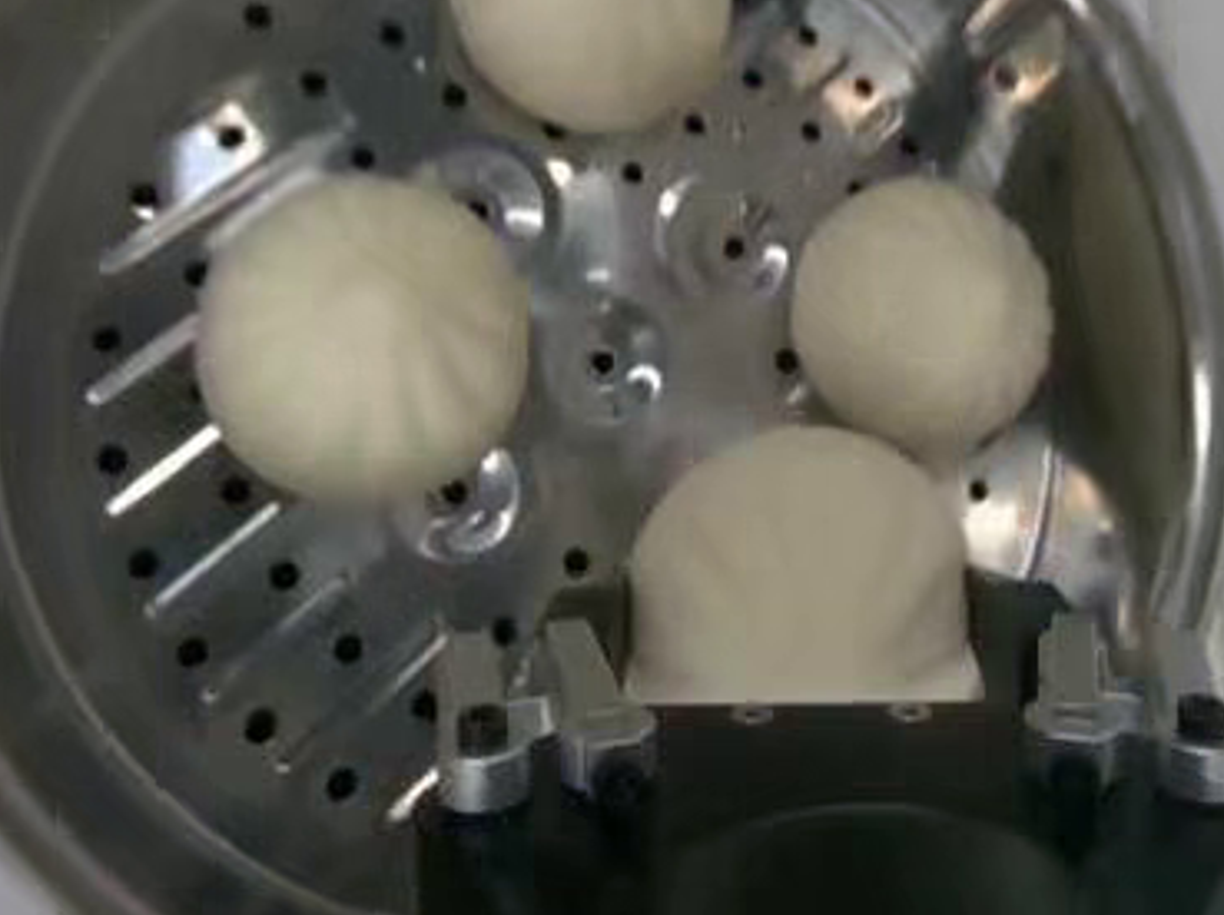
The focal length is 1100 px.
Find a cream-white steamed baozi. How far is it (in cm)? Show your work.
Position in the image: (366, 313)
Edge pixels: (201, 331), (525, 349)
Size in pixels = sqrt((525 - 201)^2 + (349 - 331)^2) = 324 px
Actual size: about 6.8 cm
Depth = focal length * actual size / size in pixels = 1100 * 6.8 / 324 = 23.1 cm
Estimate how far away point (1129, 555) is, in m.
0.294
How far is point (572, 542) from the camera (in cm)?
28.2
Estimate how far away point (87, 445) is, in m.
0.246
